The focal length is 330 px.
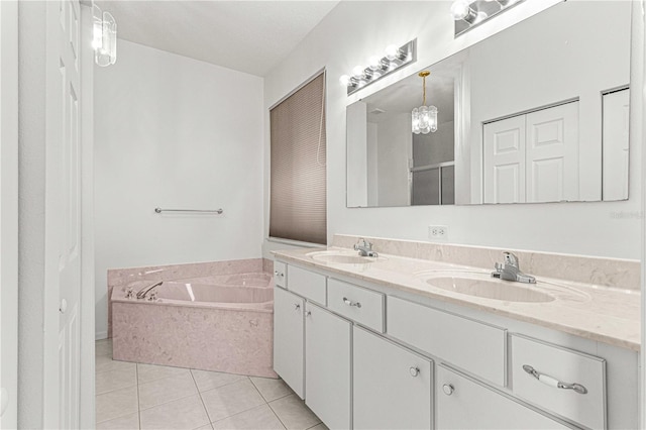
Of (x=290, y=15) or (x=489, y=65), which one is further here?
(x=290, y=15)

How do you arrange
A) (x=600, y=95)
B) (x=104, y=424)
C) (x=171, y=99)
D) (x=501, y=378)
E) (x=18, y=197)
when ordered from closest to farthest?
(x=18, y=197) → (x=501, y=378) → (x=600, y=95) → (x=104, y=424) → (x=171, y=99)

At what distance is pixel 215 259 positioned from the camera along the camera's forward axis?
10.9 ft

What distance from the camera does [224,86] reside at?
3.36 m

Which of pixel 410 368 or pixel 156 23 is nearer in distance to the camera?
pixel 410 368

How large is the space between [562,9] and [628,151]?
0.57 m

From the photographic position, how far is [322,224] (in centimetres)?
262

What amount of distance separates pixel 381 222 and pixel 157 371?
1868mm

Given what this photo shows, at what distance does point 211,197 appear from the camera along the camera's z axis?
3.29 metres

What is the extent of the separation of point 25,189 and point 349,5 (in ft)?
7.68

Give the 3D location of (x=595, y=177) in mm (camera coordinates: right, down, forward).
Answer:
(930, -129, 1136)

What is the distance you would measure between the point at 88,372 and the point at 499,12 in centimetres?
225

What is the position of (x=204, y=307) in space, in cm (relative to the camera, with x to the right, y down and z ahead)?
(-85, 66, 237)

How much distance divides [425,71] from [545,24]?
57 cm

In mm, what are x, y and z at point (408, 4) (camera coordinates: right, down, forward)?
(468, -1154, 1822)

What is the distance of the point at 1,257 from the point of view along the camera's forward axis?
1.48ft

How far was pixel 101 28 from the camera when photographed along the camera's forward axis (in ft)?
4.81

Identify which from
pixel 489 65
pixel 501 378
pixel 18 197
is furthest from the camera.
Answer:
pixel 489 65

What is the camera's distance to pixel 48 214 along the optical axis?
529 millimetres

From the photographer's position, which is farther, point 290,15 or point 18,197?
point 290,15

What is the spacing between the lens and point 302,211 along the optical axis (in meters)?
2.88

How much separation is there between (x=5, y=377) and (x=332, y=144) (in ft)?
7.18

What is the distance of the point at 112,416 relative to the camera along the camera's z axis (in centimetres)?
182
